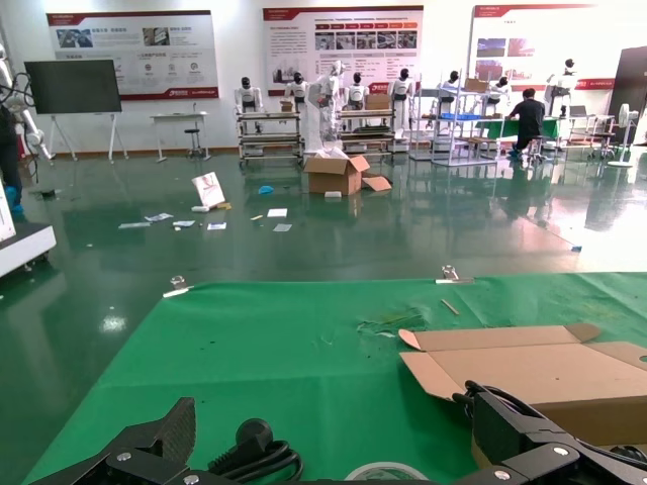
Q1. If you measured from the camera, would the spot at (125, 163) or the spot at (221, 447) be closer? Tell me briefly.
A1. The spot at (221, 447) is closer.

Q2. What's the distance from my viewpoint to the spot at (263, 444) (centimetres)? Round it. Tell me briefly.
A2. Depth: 39 centimetres.

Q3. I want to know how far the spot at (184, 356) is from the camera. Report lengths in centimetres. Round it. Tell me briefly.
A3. 60 centimetres or so.

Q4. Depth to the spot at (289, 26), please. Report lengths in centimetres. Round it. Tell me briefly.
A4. Maybe 549 centimetres.

